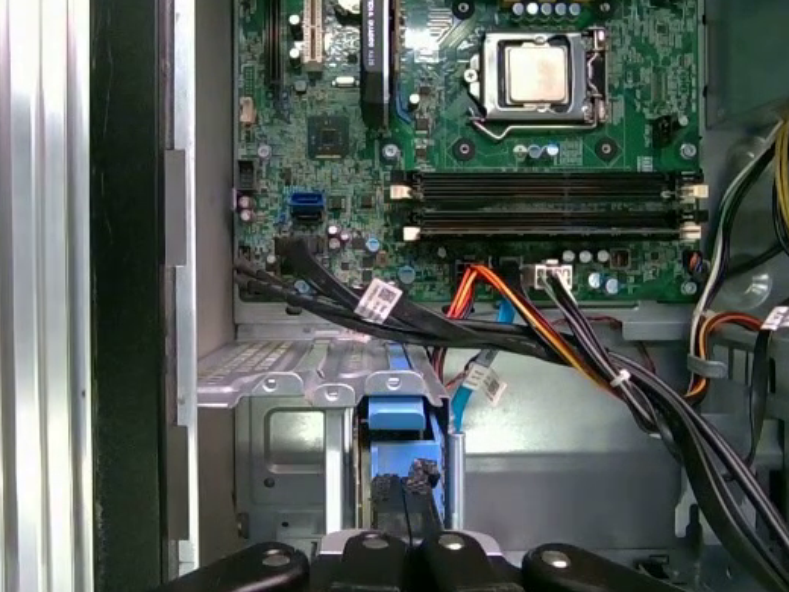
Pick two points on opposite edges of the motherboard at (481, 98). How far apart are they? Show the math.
True span ≈ 24.2 cm
Endpoints: (238, 98), (698, 98)
Apparent span = 698 - 238 = 460 px
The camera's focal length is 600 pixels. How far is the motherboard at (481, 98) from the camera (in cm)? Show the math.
Depth = focal length × true span / apparent span = 600 × 24.2 / 460 = 31.6 cm
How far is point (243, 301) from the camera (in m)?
0.313
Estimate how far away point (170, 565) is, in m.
0.164
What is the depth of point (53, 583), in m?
0.337
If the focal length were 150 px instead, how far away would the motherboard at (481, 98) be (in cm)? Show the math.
Depth = focal length × true span / apparent span = 150 × 24.2 / 460 = 7.9 cm
